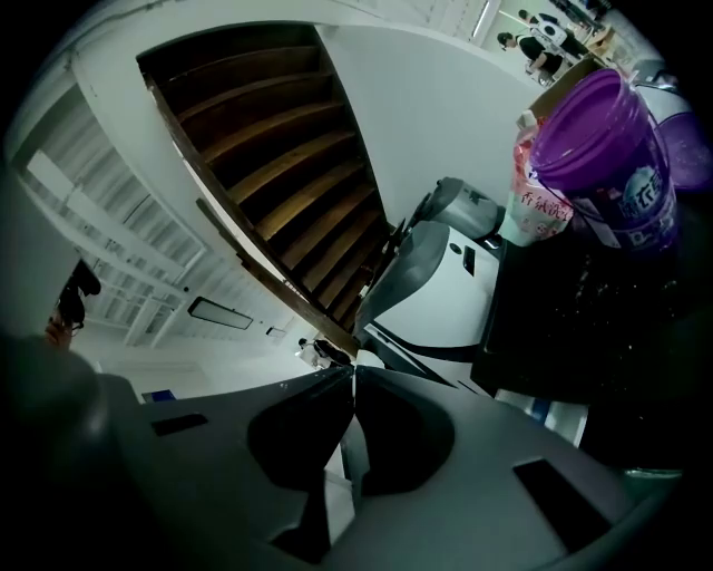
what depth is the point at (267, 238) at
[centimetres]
roughly 96.0 cm
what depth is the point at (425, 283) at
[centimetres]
roughly 46.5 cm
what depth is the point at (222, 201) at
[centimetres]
roughly 70.7 cm
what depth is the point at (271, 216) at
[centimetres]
roughly 100.2 cm
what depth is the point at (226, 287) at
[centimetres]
roughly 187.2 cm
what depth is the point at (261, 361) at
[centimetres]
roughly 286.5 cm
